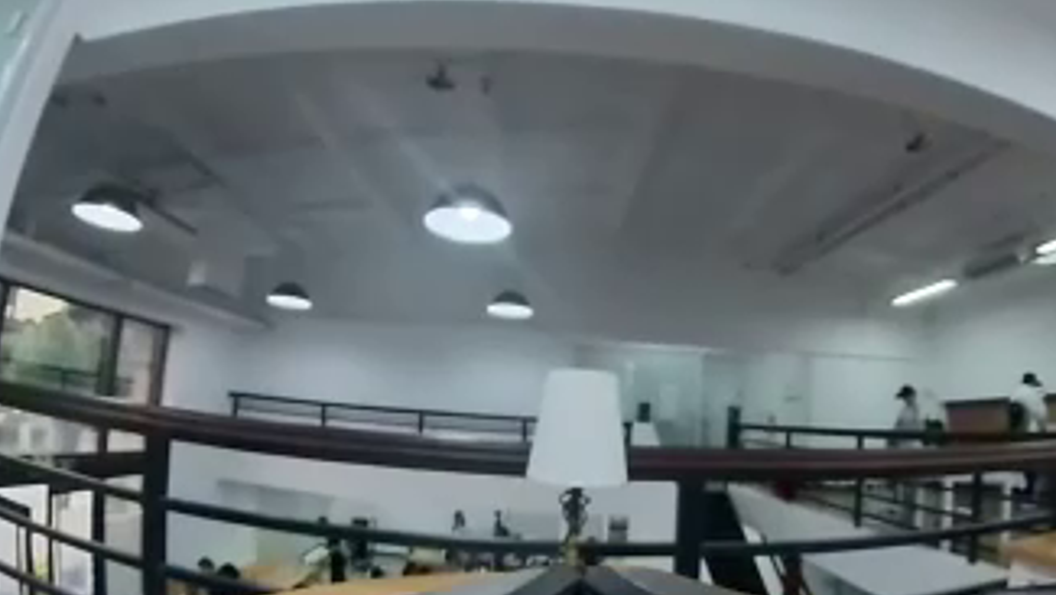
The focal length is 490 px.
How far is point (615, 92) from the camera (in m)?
3.280
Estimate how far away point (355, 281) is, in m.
5.758
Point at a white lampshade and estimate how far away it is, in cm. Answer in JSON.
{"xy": [579, 450], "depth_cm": 69.8}
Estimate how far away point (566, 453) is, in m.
0.697
